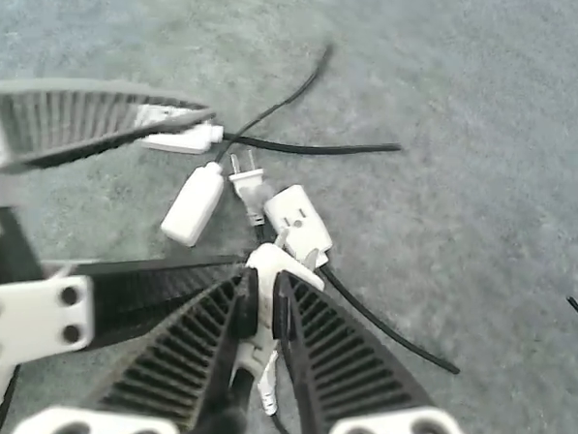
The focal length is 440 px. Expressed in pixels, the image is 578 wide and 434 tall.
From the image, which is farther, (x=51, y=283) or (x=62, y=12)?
(x=62, y=12)

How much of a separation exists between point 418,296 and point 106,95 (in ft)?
0.838

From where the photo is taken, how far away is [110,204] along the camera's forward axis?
301 millimetres

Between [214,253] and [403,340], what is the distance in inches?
5.73

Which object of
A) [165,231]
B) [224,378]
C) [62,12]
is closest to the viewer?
[224,378]

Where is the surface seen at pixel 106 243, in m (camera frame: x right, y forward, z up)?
(-0.123, 0.298, -0.018)

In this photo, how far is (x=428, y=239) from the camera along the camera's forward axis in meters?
0.322

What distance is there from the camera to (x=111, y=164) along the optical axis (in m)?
0.305

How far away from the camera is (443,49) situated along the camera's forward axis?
34.4 cm

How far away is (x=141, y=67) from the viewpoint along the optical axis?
0.316m

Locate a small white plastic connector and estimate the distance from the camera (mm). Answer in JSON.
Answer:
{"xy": [274, 260], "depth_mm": 137}

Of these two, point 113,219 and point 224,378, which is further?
point 113,219

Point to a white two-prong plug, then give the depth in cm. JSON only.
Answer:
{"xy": [248, 183], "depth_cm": 30.7}

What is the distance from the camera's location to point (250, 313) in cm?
11.7

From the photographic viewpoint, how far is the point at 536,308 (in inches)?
12.81

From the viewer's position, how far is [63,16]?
314mm

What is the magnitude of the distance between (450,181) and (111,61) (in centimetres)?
26.3

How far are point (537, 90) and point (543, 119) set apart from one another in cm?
2.4

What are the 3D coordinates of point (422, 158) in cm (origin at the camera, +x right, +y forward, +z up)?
(10.2, 33.0, 4.5)

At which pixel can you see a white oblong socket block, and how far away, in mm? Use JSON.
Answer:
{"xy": [298, 222], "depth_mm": 293}
